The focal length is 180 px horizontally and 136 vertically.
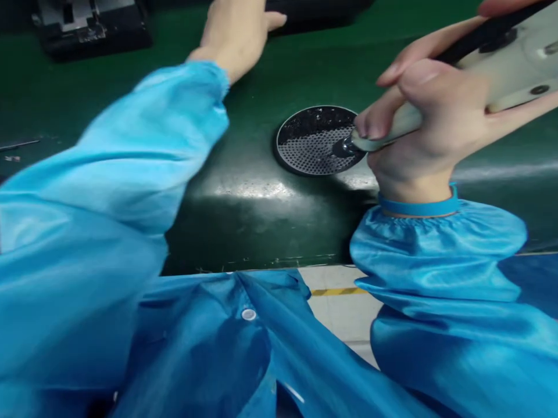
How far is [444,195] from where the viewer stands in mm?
213

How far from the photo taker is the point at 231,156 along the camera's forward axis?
0.252 meters

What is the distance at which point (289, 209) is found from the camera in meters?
0.274

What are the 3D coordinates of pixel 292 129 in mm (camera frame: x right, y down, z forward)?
(15, -139, 256)

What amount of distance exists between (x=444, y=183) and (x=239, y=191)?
0.191 metres

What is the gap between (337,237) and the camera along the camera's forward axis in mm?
295

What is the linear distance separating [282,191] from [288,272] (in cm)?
30.1

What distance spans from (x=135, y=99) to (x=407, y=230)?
285 millimetres

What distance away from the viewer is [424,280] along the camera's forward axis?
0.247 meters

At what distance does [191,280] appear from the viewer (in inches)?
12.25

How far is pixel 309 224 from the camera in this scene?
0.282 metres

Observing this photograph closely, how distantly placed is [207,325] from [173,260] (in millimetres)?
113

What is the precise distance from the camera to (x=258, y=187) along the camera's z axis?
261 millimetres

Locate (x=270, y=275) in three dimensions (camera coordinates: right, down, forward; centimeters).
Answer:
(-2.2, 18.7, 40.4)

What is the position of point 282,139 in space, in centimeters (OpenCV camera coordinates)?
(0.3, -12.2, 25.4)

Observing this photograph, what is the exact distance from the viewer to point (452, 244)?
0.224 metres
